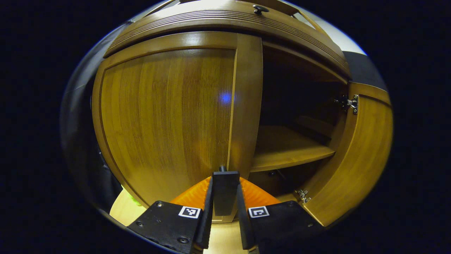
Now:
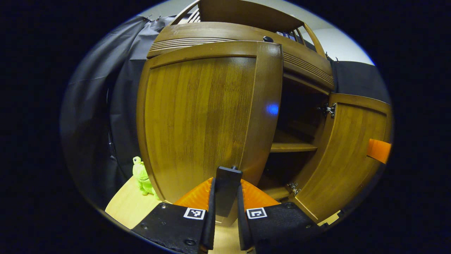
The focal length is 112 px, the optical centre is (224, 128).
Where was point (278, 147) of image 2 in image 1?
[290, 159]
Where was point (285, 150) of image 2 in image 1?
[300, 162]
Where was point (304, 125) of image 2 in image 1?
[318, 123]
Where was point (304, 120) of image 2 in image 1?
[317, 116]
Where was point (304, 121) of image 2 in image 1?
[318, 118]
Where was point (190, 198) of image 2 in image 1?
on the gripper
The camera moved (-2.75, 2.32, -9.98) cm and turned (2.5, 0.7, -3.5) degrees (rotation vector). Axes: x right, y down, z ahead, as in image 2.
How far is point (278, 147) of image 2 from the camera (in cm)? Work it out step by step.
Same point in image 1: (290, 159)
Lens distortion: too large to triangulate
Estimated depth ≈ 28.3 cm
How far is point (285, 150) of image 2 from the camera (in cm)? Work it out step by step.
Same point in image 1: (300, 162)
Lens distortion: too large to triangulate
Estimated depth ≈ 27.2 cm
